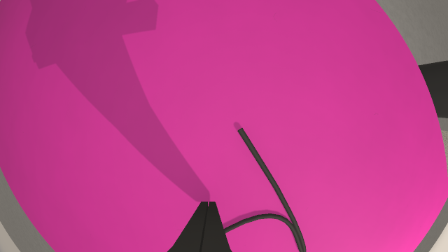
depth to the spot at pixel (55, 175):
11.9 centimetres.
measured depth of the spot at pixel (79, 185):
11.9 centimetres.
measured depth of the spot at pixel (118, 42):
10.8 centimetres.
